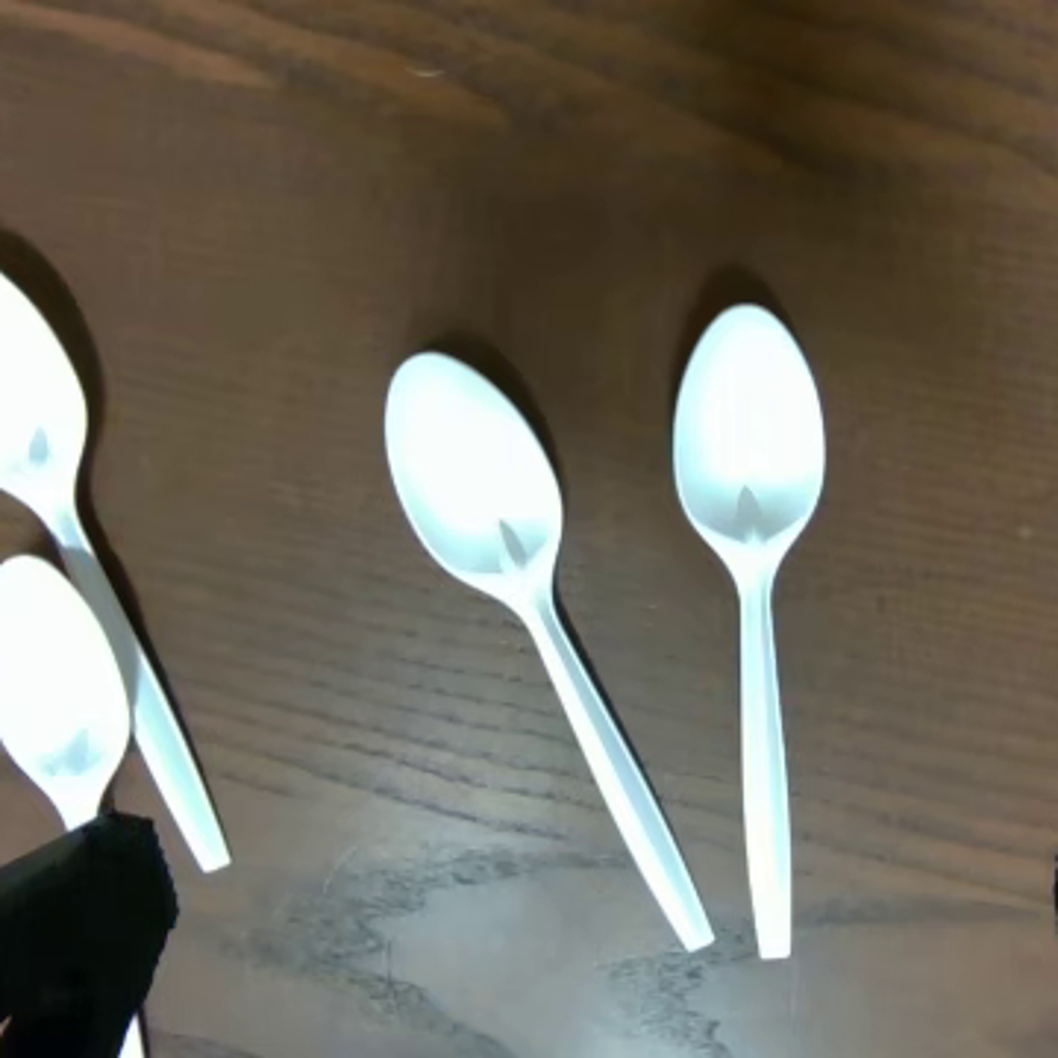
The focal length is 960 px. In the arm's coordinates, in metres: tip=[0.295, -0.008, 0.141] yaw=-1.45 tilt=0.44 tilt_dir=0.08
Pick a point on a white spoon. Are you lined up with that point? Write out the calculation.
White spoon: at (48, 662)
Going straight down, the gripper lands at: (585, 650)
Gap right in the picture ≈ -0.134 m
Gap up in the picture ≈ -0.004 m
Picture right, in the arm's axes = (cos(yaw), sin(yaw)) = (cos(-1.45), sin(-1.45)) = (0.121, -0.993)
Picture up, in the arm's axes = (-sin(yaw), cos(yaw)) = (0.993, 0.121)
Move = gap right × picture right + gap up × picture up = -0.134 × (0.121, -0.993) + (-0.004) × (0.993, 0.121) = (-0.020, 0.133) m
Goal = tip + move = (0.295, -0.008) + (-0.020, 0.133) = (0.275, 0.125) m
Length of the move = √((-0.020)² + 0.133²) = 0.134 m
Lined up (within 0.02 m)? 0.134 ≥ 0.02, so no
